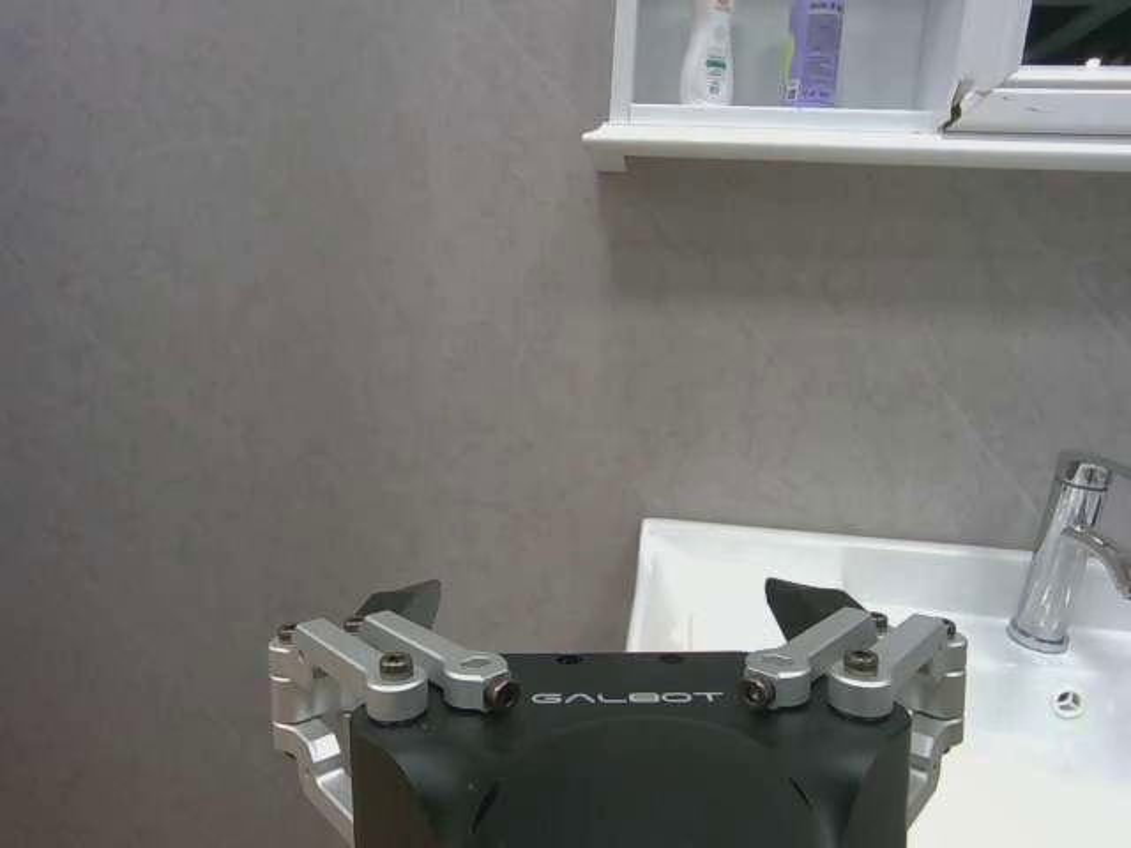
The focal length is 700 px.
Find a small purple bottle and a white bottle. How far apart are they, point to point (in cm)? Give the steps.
Small purple bottle: at (810, 43), depth ≈ 59.2 cm
White bottle: at (709, 62), depth ≈ 60.3 cm
Offset in the image plane ≈ 8.5 cm
Depth offset = 60.3 − 59.2 = 1.1 cm
Distance = √(offset in the image plane² + depth offset²) = √(8.5² + 1.1²) = 8.6 cm
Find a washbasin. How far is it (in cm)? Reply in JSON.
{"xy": [1038, 776], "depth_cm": 61.8}
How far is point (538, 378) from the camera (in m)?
0.755
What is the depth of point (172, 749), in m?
0.935
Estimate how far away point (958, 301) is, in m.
0.682
